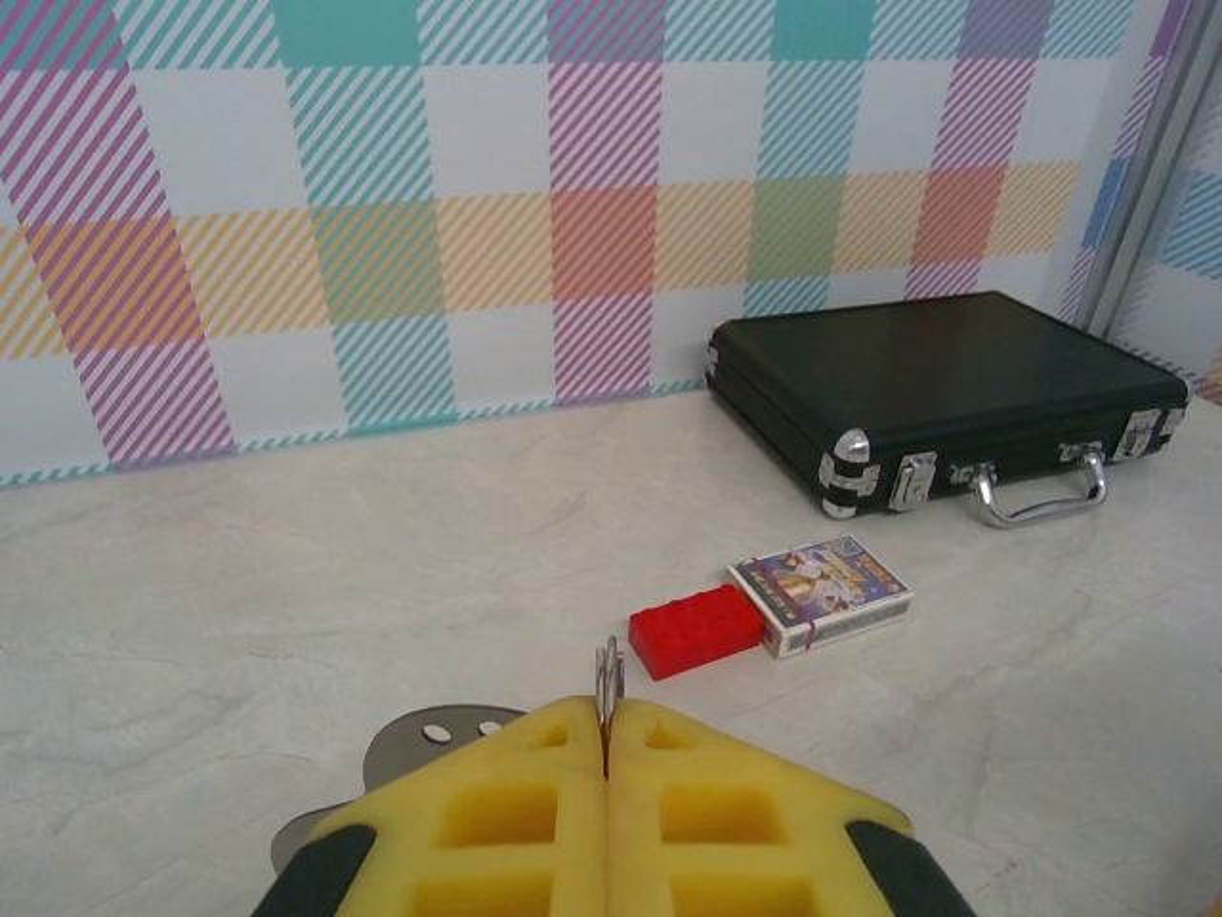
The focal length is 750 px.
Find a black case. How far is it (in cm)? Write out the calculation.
Pixel: (936, 373)
Opposite edges: (732, 409), (1186, 409)
Size in the image = 1186 - 732 = 454 px
Actual size ≈ 32.4 cm
Depth = focal length · actual size / size in the image = 750 · 32.4 / 454 = 53.5 cm
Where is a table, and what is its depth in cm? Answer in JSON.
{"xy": [287, 572], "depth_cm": 44.6}
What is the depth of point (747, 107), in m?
0.584
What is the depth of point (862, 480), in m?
0.469
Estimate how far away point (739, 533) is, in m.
0.483
